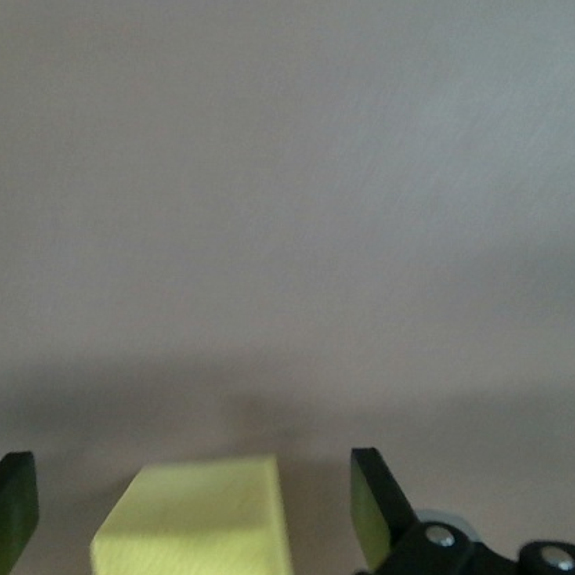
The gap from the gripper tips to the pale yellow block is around 25 millimeters.
